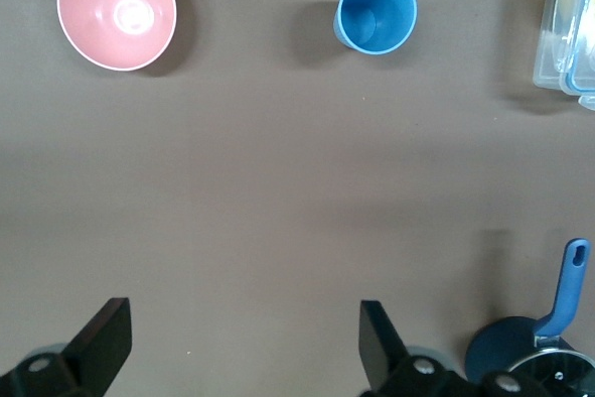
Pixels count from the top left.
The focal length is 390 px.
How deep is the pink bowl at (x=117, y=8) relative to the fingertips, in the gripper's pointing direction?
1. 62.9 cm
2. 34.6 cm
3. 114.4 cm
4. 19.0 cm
2
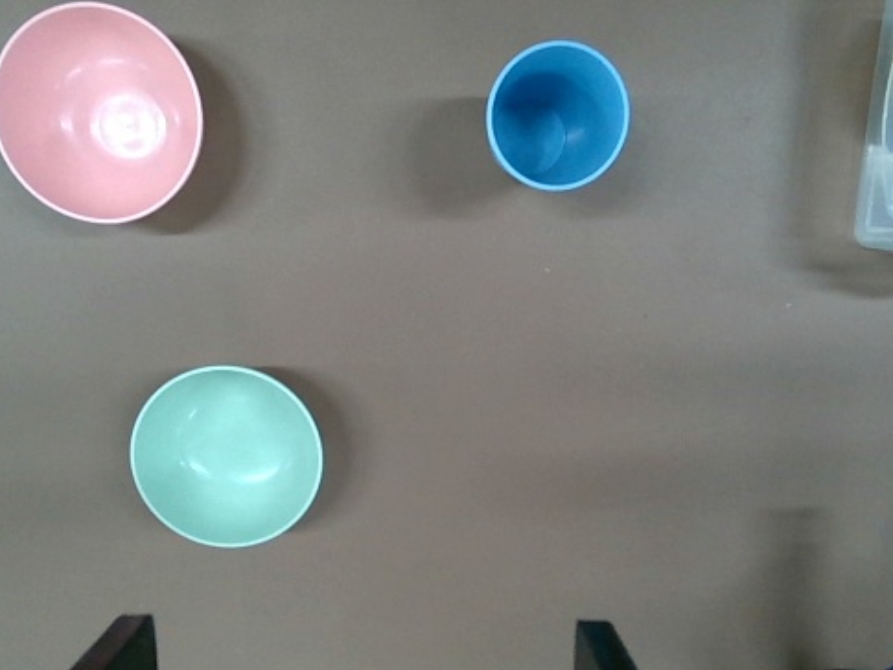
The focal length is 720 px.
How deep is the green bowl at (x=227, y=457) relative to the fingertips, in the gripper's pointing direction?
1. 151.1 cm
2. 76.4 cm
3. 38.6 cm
3
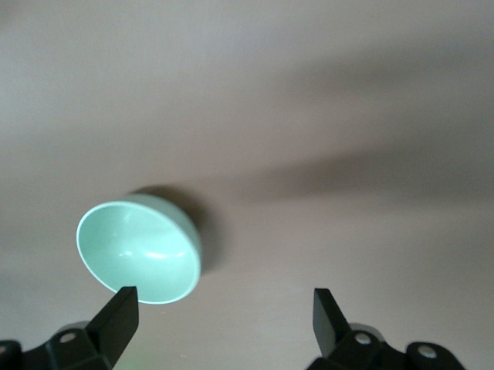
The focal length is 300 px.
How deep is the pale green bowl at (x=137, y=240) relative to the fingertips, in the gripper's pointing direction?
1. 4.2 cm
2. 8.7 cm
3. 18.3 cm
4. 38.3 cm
3
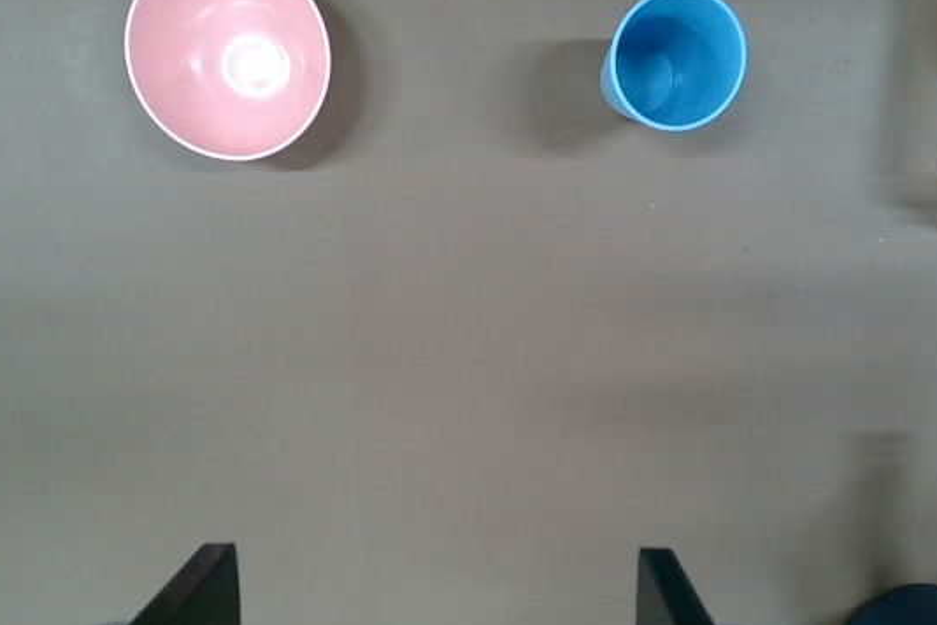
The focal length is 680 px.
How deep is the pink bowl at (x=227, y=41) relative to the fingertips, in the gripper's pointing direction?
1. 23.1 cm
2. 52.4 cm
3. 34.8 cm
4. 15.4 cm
3
